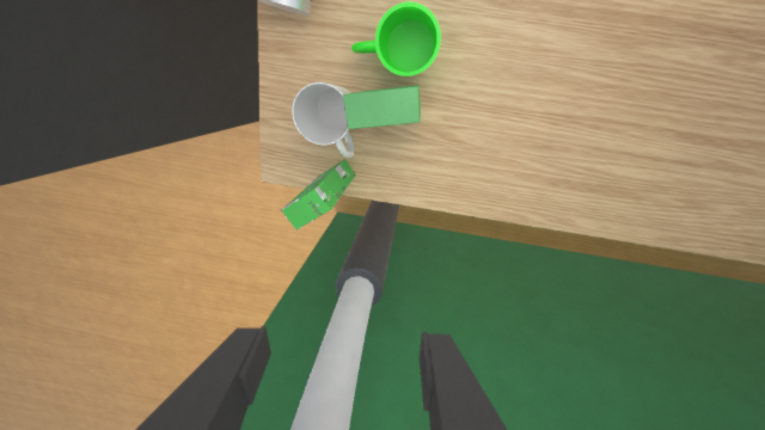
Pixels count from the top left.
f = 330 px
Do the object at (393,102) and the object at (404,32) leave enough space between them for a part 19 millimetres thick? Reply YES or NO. NO
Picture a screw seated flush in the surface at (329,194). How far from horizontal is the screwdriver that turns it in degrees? 0
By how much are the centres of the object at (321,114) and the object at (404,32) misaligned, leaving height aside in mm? 138
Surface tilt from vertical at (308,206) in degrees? 90
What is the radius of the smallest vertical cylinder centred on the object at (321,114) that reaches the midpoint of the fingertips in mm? 115
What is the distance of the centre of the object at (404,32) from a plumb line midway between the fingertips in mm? 120
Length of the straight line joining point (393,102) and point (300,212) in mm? 171
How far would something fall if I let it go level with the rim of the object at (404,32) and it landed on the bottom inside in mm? 81
